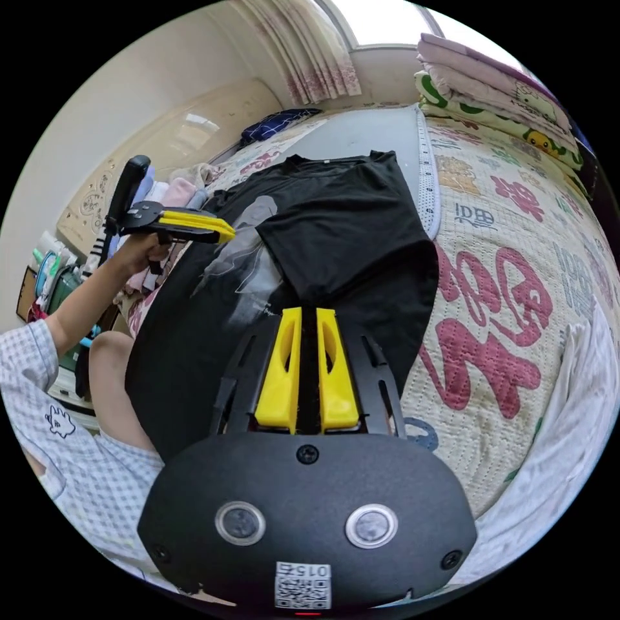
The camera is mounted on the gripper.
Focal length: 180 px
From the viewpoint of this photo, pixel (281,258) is 0.240m away.
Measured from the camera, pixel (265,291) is 0.242m away.
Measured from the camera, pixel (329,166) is 0.343m away.
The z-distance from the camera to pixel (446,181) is 0.242m.
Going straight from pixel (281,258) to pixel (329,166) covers 0.298m.
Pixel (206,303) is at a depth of 0.278m.
